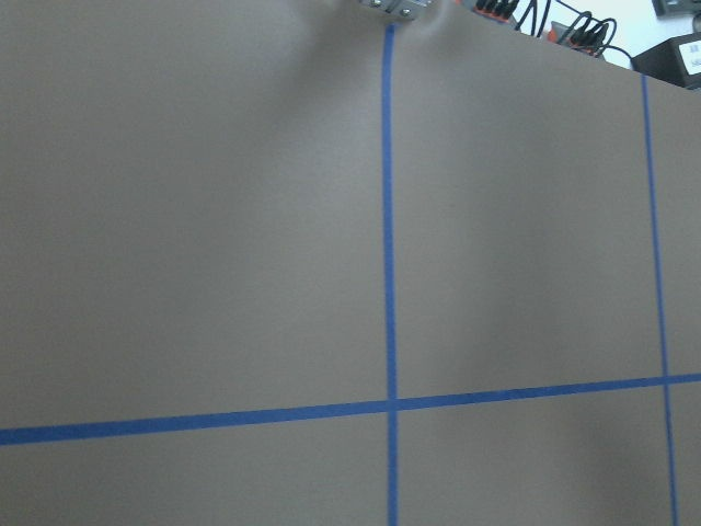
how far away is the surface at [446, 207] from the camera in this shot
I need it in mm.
501
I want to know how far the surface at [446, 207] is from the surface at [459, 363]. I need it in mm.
151
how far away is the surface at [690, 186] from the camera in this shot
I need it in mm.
699
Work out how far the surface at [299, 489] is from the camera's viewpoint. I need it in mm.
399
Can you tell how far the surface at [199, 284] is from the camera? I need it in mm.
384
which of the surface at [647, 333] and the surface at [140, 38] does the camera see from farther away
surface at [647, 333]
